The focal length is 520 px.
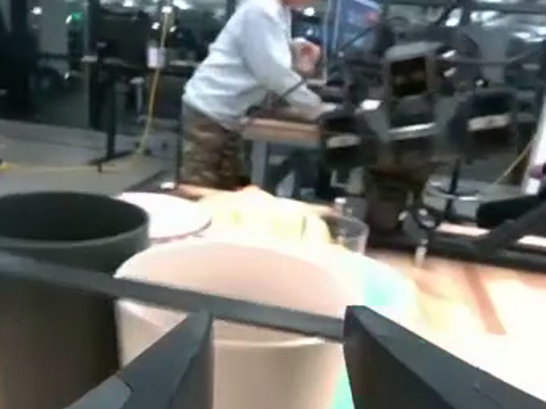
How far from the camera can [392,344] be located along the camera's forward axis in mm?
85

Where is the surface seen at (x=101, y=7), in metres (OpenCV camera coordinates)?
(-1.557, -1.774, 4.644)

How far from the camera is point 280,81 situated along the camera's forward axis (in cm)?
213.3

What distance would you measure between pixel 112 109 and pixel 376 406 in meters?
5.176

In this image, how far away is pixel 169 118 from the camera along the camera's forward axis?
4.895 m

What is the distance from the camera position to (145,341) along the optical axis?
143 millimetres

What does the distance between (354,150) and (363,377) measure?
1.592 ft

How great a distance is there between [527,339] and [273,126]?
1.700 m

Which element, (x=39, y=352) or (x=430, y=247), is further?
(x=430, y=247)

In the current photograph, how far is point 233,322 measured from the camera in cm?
12.8

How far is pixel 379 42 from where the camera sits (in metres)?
0.844

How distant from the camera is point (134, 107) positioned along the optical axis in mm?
4910

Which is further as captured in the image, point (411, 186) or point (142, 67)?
point (142, 67)

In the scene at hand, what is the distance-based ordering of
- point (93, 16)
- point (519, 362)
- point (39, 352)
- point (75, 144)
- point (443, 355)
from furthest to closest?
point (75, 144) > point (93, 16) > point (519, 362) > point (39, 352) > point (443, 355)

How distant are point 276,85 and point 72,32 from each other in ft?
11.170

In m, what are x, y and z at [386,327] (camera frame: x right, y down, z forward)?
(0.020, 0.022, 0.094)

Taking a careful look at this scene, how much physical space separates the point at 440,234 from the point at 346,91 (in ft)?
4.468

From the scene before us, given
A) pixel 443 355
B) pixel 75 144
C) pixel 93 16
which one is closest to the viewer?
pixel 443 355

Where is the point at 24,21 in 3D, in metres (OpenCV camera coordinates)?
(-2.331, -1.713, 4.749)

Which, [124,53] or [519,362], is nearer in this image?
[519,362]

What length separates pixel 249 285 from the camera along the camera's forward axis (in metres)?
0.216

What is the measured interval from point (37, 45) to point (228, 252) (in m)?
5.318

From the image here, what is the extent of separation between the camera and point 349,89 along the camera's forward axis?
204.0 cm
